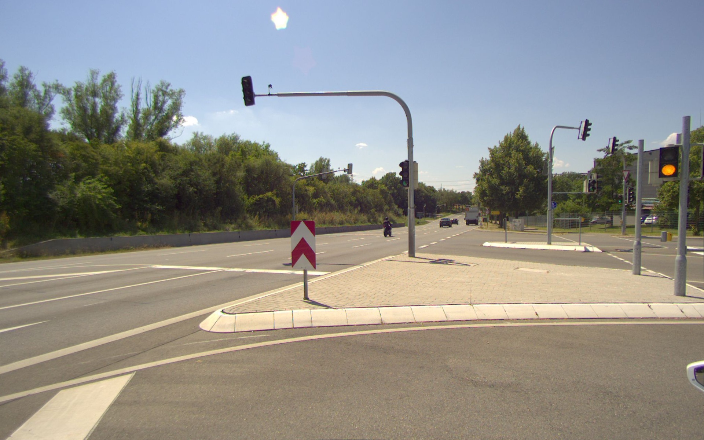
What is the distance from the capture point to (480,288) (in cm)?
682

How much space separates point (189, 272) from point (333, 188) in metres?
46.2

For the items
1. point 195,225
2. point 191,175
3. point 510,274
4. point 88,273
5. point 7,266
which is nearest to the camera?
point 510,274

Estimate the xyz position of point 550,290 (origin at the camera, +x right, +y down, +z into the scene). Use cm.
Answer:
(362, 121, 666)

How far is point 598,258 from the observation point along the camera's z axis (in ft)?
41.1

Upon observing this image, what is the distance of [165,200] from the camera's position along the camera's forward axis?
26.5 meters

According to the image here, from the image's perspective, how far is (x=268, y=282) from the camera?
8249mm

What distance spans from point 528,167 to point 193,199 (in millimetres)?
32980

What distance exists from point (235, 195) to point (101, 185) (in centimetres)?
1137

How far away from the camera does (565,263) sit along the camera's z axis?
34.1 feet

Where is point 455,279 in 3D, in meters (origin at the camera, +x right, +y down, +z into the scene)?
(2.14, 1.16, 7.65)

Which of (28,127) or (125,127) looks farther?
(125,127)

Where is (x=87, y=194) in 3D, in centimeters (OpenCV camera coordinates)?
(-1566, -160, 2115)

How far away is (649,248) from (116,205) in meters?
29.8

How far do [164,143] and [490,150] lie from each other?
33277 mm

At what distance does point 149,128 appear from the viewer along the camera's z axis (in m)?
34.9

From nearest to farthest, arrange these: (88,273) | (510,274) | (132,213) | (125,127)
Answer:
(510,274)
(88,273)
(132,213)
(125,127)

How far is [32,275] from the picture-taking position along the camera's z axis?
33.5 ft

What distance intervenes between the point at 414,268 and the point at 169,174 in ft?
80.5

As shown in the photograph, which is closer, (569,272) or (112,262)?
(569,272)

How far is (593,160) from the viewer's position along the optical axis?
4519 cm

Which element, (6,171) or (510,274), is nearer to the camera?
(510,274)

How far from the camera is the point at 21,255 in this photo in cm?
1691
